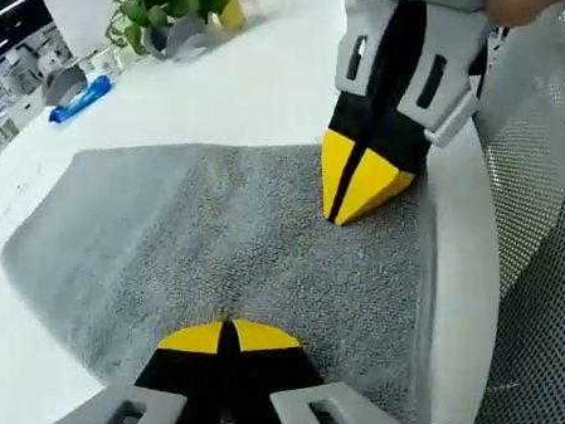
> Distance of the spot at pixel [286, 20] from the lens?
0.522 metres.
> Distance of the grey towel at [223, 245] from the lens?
0.147 metres.
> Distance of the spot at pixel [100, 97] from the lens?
0.446 metres.
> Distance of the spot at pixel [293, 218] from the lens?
0.153 metres.
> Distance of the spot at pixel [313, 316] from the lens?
0.116 metres.
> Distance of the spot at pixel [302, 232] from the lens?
0.147 metres.
